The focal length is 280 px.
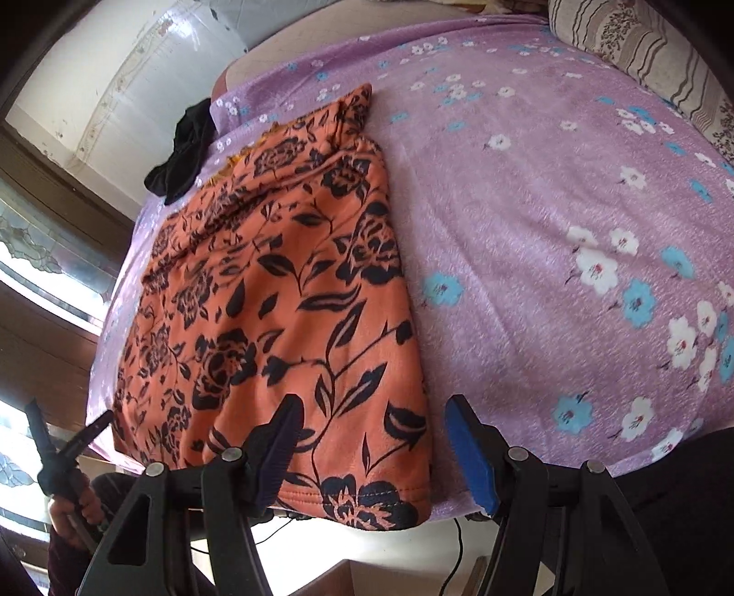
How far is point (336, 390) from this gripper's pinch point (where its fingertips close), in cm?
2.8

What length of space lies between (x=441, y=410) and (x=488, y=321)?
51 mm

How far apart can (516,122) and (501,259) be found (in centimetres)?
16.3

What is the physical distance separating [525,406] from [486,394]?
20 millimetres

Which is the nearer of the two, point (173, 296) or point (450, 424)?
point (450, 424)

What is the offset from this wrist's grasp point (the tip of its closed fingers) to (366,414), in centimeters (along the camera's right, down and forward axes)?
(-0.4, 1.0, 0.9)

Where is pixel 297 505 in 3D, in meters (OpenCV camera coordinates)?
(-0.046, 0.113, 0.144)

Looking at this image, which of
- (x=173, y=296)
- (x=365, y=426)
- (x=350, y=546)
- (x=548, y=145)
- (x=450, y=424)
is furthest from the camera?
(x=350, y=546)

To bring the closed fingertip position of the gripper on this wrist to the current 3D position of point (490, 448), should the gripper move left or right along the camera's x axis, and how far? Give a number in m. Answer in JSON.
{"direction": "right", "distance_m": 0.037}

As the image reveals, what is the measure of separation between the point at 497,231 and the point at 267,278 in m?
0.164

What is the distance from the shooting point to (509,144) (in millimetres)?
176

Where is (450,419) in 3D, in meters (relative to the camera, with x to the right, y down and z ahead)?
(0.032, 0.039, 0.107)

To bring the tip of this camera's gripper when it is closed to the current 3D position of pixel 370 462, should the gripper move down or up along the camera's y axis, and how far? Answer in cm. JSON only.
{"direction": "down", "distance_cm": 2.9}

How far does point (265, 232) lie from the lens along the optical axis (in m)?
0.251

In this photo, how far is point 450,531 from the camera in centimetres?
43.1

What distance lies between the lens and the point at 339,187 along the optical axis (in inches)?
8.76

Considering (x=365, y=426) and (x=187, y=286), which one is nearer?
(x=365, y=426)

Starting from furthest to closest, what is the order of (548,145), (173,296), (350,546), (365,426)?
(350,546), (173,296), (548,145), (365,426)

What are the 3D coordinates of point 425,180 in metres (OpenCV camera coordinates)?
(0.042, -0.111, 0.197)

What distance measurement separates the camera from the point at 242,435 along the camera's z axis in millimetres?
159

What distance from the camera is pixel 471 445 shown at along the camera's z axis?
0.084m

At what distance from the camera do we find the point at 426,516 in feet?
0.338

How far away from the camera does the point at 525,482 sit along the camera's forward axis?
6.0 cm

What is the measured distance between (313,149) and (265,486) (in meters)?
0.324

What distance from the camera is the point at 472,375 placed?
131 millimetres

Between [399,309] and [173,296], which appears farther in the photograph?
[173,296]

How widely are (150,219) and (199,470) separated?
36.67 inches
